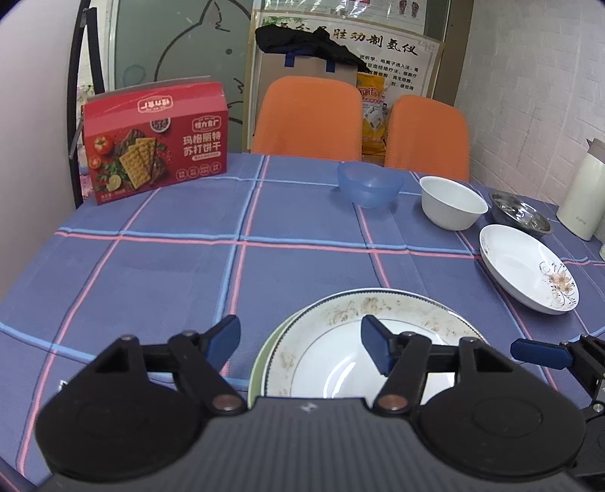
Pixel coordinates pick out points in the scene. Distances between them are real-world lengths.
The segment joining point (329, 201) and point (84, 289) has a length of 33.5 cm.
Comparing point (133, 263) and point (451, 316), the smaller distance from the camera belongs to point (451, 316).
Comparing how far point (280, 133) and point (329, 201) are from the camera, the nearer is point (329, 201).
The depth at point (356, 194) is 37.9 cm.
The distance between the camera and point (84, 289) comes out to 21.3 cm.
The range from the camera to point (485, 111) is 98.1 cm.
